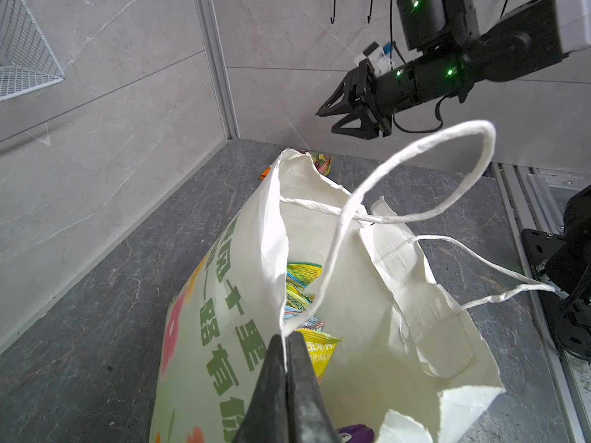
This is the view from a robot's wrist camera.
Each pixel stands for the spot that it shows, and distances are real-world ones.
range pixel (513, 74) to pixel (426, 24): 106 mm
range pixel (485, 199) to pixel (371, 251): 432 mm
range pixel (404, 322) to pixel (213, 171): 562 mm
